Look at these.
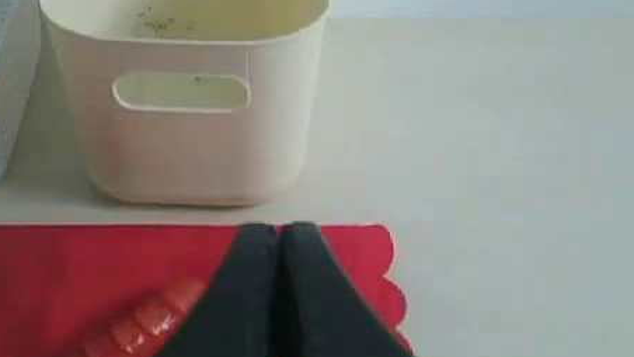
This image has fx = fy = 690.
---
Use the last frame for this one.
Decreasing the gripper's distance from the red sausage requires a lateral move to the left.
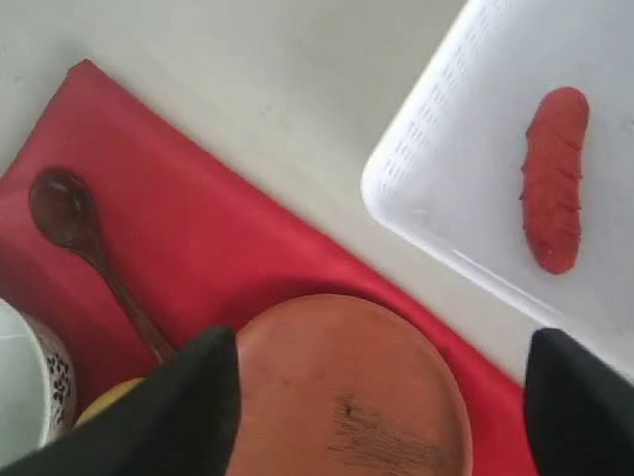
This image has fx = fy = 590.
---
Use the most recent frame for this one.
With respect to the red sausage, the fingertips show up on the left side of the frame.
